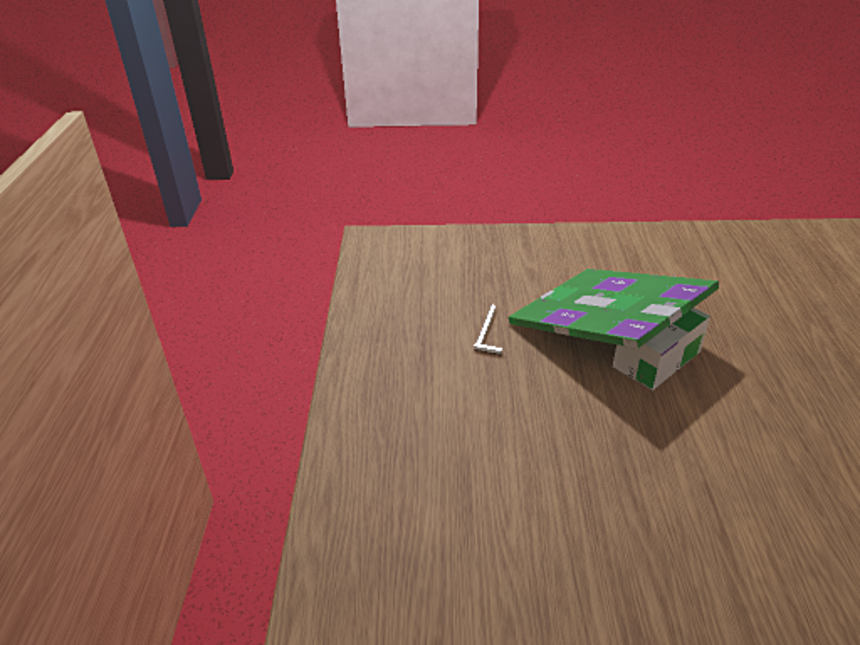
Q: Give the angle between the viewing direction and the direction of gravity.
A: about 52 deg
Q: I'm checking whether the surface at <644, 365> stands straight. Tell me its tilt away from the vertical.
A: about 0 deg
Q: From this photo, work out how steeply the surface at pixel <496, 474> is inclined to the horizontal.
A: about 0 deg
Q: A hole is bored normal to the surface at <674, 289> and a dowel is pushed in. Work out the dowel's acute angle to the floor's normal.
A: about 22 deg
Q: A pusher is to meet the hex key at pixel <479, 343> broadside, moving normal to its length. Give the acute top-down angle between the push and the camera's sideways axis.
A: about 18 deg
